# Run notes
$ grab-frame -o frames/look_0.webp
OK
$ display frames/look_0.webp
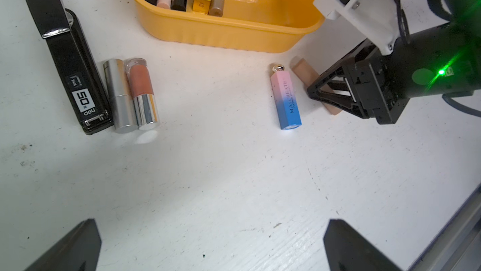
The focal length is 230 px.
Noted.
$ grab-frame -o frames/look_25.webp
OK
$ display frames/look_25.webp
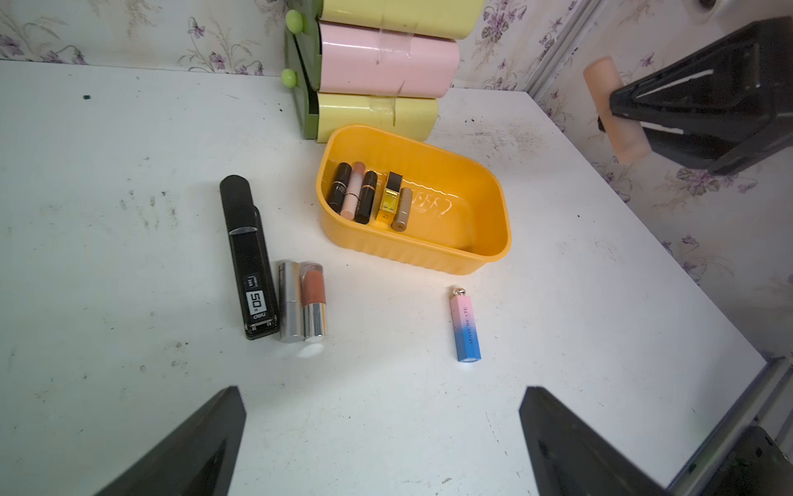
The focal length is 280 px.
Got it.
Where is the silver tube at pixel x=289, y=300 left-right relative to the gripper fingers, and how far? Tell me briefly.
Estimate: 4.0 in to the left.
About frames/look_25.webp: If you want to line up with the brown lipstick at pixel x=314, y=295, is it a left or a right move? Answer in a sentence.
The answer is left.
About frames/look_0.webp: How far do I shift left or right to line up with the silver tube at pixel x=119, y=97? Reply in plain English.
Roughly 4.1 in to the left for the silver tube at pixel x=119, y=97.
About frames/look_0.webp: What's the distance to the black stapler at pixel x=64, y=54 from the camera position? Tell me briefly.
About 8.4 in from the camera.
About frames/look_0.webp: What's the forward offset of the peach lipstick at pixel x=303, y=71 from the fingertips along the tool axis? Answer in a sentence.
That'd be 9.3 in.
